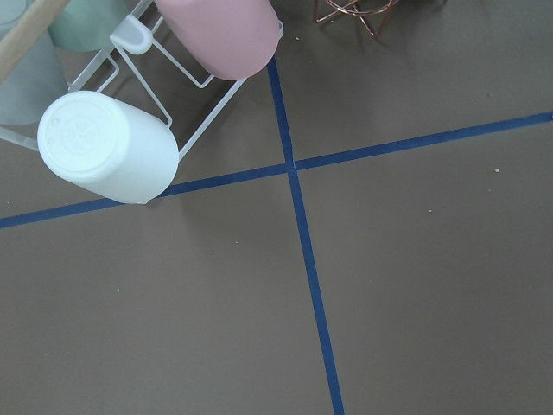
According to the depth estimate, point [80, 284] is 403 millimetres from the camera.
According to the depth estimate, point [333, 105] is 402 millimetres from the camera.
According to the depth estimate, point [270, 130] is 404 millimetres from the camera.
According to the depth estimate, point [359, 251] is 395 millimetres from the camera.
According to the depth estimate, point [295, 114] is 404 millimetres from the camera.
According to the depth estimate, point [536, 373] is 384 millimetres from the camera.
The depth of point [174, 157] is 315 millimetres.
